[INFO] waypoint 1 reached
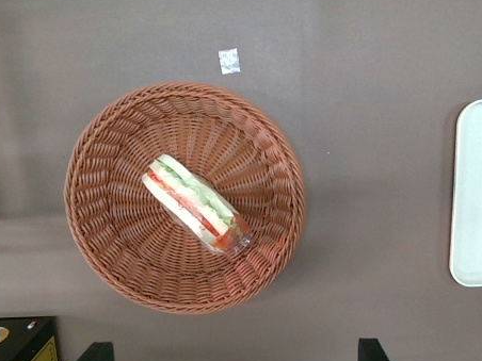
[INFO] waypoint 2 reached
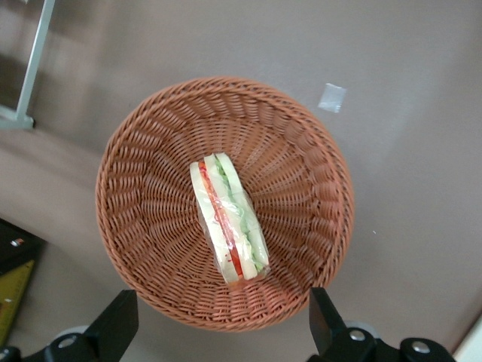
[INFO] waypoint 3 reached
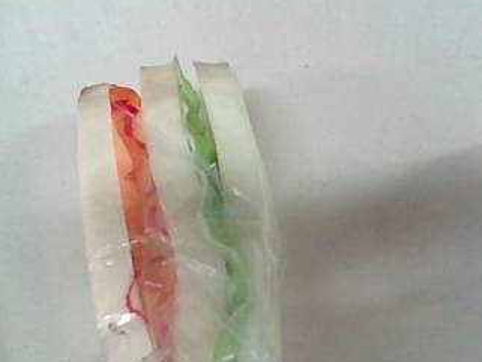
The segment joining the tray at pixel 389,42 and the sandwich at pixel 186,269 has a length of 6.0 inches.
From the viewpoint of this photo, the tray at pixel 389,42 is 9.1 inches away.
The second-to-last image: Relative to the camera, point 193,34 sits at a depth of 14.0 inches.
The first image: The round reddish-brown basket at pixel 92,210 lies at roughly 21.4 inches from the camera.
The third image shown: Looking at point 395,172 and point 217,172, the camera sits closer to point 217,172.
